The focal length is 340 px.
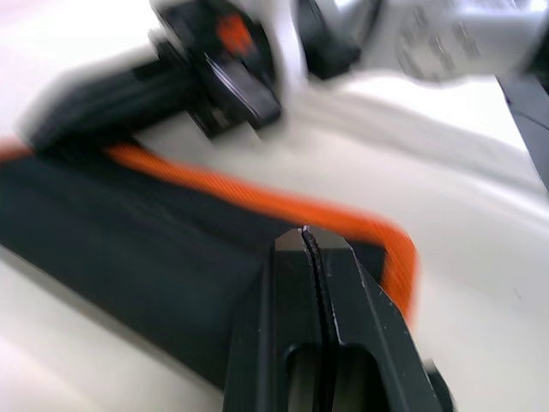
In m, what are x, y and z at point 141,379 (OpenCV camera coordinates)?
(-0.042, 0.056, 0.106)

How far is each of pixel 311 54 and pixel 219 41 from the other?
4.5 cm

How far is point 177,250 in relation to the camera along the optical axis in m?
0.110

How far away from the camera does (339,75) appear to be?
6.52 inches

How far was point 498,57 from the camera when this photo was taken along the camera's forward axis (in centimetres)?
17.5

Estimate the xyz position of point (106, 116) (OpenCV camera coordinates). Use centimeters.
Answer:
(-6.8, -3.6, 13.6)

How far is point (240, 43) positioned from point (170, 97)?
38 millimetres

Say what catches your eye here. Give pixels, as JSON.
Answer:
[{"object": "black fabric", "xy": [128, 222]}]

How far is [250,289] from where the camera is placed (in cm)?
6.9

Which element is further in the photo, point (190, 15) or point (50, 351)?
point (190, 15)

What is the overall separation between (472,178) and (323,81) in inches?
5.52

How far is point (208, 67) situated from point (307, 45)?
50 millimetres

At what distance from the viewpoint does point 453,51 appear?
0.176 meters

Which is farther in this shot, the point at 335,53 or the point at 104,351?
the point at 335,53

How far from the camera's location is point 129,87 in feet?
0.458

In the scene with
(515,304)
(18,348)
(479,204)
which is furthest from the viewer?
(479,204)

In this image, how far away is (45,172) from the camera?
0.132 metres

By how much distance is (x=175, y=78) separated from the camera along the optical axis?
14.5 centimetres
